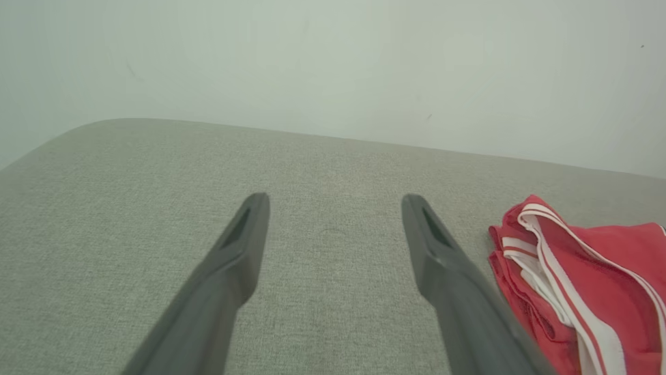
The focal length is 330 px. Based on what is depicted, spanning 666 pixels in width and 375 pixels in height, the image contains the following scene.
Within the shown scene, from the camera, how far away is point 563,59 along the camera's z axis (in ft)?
2.097

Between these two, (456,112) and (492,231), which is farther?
(456,112)

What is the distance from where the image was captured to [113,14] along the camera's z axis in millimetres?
556

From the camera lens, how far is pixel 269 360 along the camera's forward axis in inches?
7.54

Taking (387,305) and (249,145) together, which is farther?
(249,145)

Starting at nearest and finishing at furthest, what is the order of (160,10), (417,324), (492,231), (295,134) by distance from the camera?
(417,324) < (492,231) < (295,134) < (160,10)

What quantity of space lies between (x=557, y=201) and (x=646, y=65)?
0.523 meters

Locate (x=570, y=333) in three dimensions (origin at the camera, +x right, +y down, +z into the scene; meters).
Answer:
(0.156, 0.096, 0.213)

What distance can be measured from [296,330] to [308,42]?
1.740 feet

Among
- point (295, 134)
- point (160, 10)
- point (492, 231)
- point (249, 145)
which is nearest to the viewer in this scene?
point (492, 231)

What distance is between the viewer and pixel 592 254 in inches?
9.72

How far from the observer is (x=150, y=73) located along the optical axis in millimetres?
608

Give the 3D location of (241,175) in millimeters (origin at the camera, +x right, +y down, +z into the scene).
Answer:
(-96, -12, 346)

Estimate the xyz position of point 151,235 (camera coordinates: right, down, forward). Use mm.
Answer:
(-147, 39, 258)

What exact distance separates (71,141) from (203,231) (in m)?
0.275

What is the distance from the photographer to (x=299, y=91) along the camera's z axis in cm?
64.3

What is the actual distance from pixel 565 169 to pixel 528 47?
0.893ft

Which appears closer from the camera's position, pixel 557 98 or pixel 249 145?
pixel 249 145

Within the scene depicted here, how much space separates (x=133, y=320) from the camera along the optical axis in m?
0.199

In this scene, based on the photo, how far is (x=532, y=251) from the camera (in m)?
0.266

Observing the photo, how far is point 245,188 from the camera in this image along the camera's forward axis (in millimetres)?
326

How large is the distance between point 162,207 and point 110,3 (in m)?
0.485

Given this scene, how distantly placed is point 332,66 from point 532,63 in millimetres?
387
